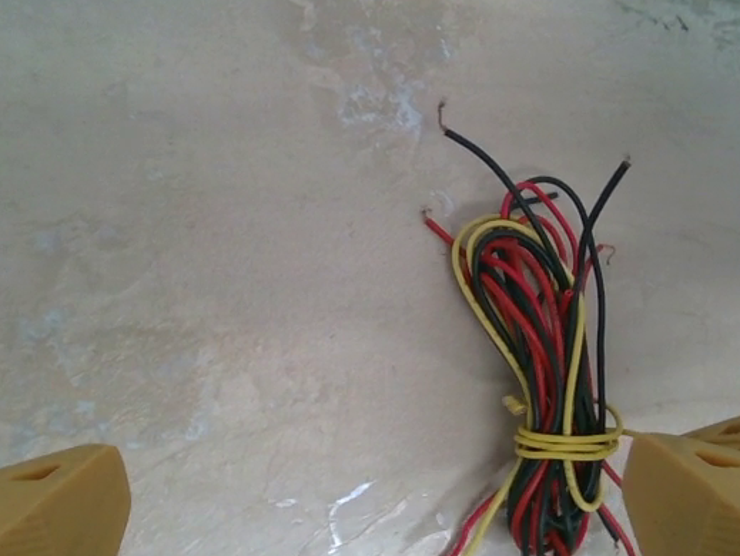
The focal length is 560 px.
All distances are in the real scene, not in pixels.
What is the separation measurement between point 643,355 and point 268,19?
0.818ft

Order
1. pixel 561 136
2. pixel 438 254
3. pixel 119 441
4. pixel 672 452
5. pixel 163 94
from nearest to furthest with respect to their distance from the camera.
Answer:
pixel 672 452 < pixel 119 441 < pixel 163 94 < pixel 438 254 < pixel 561 136

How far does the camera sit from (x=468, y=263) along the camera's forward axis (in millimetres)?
241

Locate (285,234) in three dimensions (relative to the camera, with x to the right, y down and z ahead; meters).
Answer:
(-0.034, -0.018, 0.227)

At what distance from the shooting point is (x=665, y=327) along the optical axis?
0.302 m

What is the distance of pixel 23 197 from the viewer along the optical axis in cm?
19.2

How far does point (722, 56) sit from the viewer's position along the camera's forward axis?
1.166ft

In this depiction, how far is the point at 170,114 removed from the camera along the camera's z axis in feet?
0.705

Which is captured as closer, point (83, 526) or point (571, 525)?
point (83, 526)

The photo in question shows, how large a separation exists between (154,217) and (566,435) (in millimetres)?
181

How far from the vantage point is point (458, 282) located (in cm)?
25.5

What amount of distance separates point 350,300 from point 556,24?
19.8cm

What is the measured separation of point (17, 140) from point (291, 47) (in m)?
0.114

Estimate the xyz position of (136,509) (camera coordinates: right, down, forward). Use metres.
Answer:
(-0.081, 0.080, 0.193)

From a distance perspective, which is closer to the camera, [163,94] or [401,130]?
[163,94]

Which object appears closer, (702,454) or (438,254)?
(702,454)

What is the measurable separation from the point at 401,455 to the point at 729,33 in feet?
1.152

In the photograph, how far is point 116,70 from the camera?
0.686 feet

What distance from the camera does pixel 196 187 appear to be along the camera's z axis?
0.215 metres

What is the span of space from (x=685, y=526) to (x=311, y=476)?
16.1 centimetres

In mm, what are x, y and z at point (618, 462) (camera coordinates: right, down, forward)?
(123, 91, 278)

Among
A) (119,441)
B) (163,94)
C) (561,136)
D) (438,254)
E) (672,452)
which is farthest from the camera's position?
(561,136)

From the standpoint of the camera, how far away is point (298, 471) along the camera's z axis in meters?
0.217
